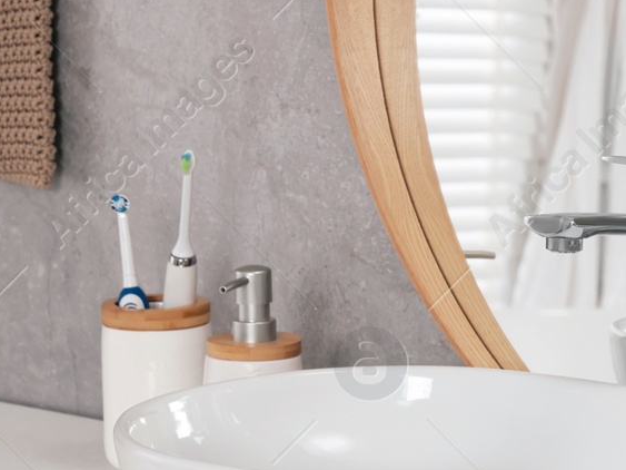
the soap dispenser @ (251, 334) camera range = 1.5 m
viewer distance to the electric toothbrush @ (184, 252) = 1.6 m
